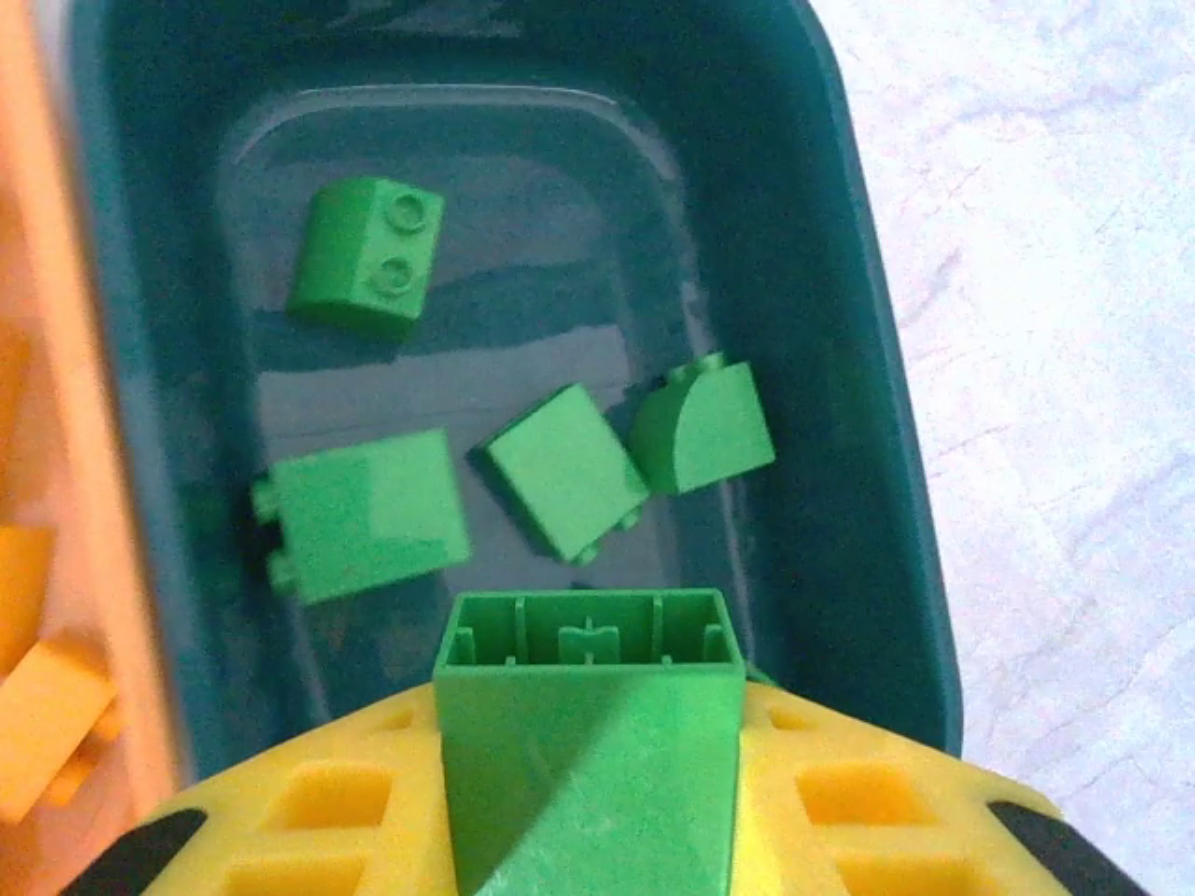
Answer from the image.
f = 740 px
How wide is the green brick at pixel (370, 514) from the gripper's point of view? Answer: 38 mm
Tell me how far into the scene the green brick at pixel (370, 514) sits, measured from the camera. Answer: 163 mm
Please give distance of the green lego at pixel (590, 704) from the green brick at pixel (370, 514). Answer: 104 mm
